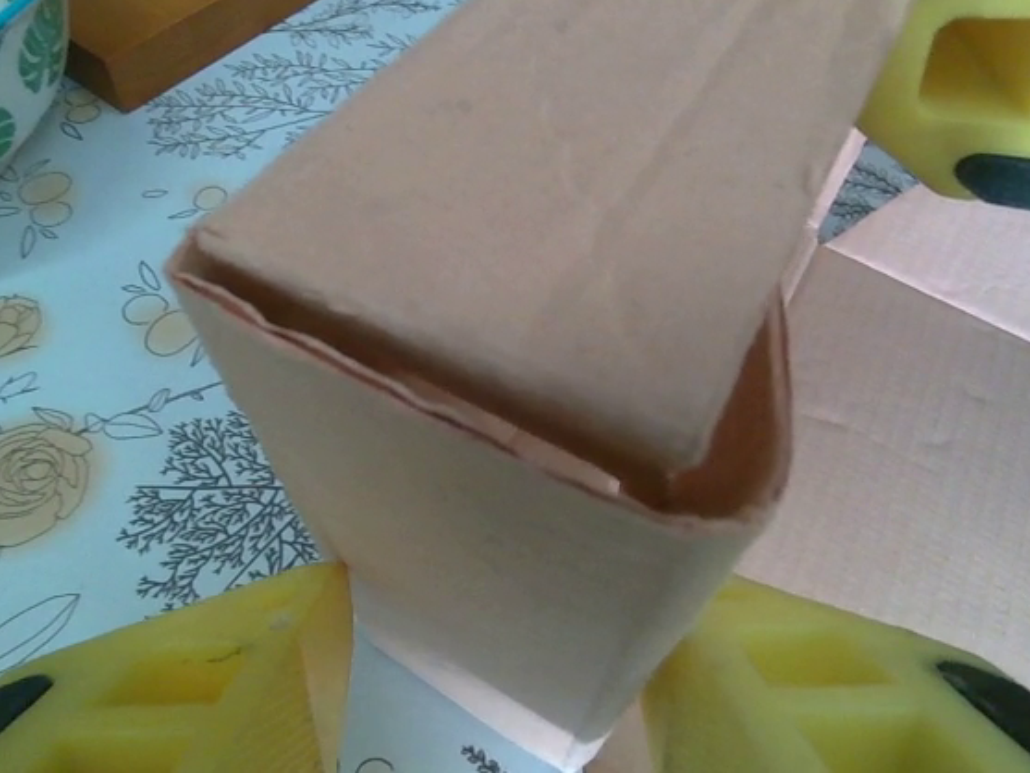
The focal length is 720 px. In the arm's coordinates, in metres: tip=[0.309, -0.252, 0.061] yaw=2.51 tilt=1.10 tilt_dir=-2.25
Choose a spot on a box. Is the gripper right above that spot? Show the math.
Box: at (505, 257)
Going straight down, the gripper lands at: (489, 593)
Gap right in the picture ≈ -0.004 m
Gap up in the picture ≈ 0.002 m
Picture right, in the arm's axes = (cos(yaw), sin(yaw)) = (cos(2.51), sin(2.51)) = (-0.807, 0.590)
Picture up, in the arm's axes = (-sin(yaw), cos(yaw)) = (-0.590, -0.807)
Move = gap right × picture right + gap up × picture up = -0.004 × (-0.807, 0.590) + 0.002 × (-0.590, -0.807) = (0.002, -0.004) m
New position = tip + move = (0.309, -0.252) + (0.002, -0.004) = (0.311, -0.256) m
Distance to move = √(0.002² + (-0.004)²) = 0.004 m
Lined up (within 0.02 m)? 0.004 < 0.02, so yes
